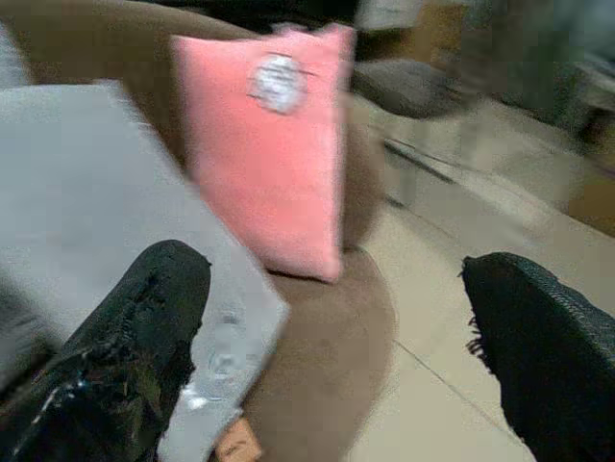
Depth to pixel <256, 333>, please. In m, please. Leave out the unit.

0.482

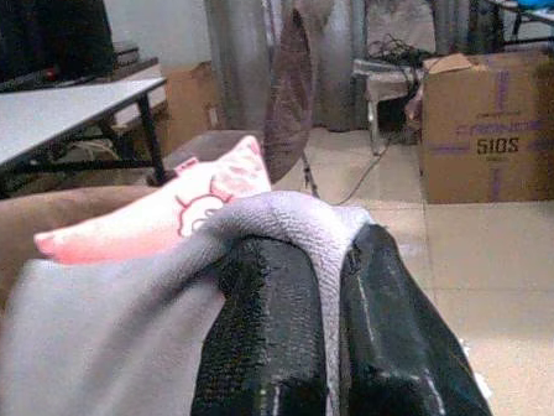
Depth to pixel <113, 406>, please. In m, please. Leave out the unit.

0.110

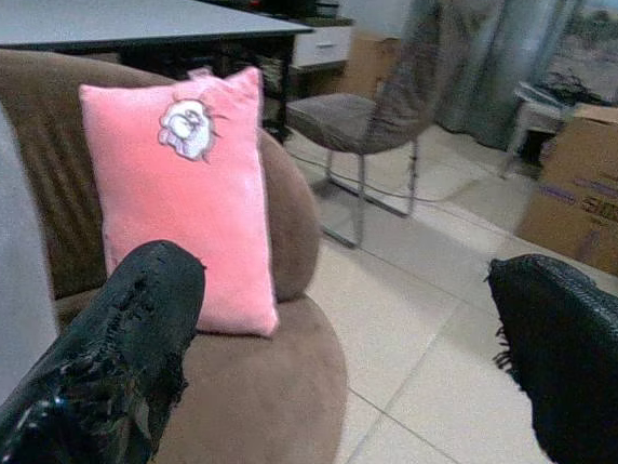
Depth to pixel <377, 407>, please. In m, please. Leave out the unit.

1.059

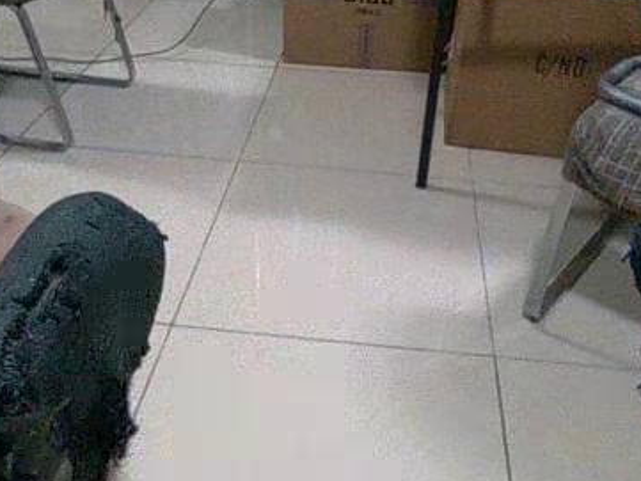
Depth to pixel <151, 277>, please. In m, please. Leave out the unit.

0.099

